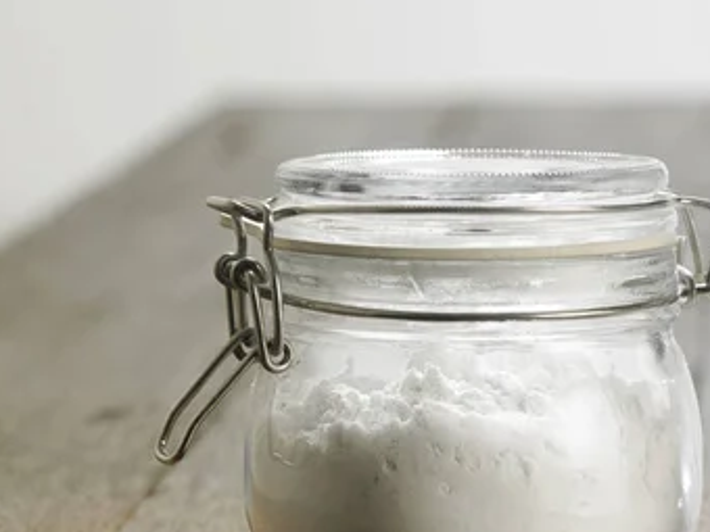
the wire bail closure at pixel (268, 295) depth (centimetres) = 82
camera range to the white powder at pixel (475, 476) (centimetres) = 77
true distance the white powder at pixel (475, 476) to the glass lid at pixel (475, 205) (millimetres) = 62
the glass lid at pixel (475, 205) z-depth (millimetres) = 782
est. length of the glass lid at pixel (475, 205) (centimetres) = 9
